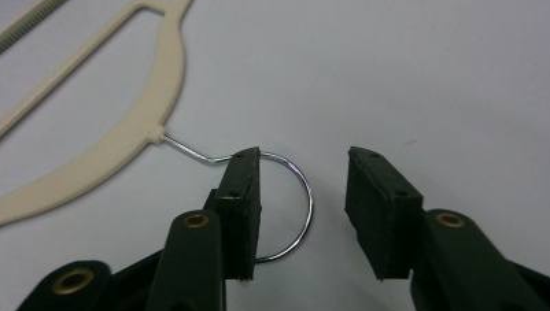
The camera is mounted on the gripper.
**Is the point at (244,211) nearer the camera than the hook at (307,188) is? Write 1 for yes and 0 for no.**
1

